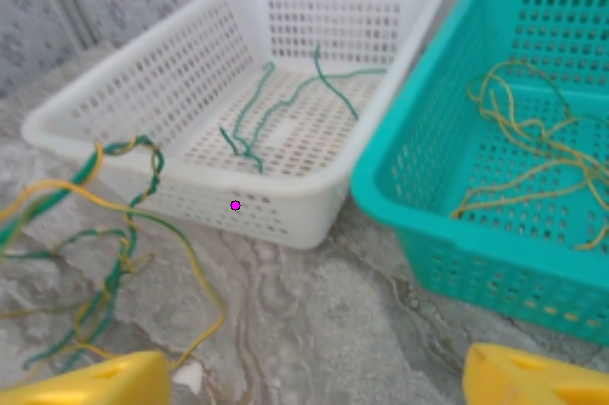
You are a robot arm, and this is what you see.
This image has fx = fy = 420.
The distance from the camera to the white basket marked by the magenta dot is 284 mm.
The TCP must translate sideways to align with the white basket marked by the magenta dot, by 52 mm to the left.
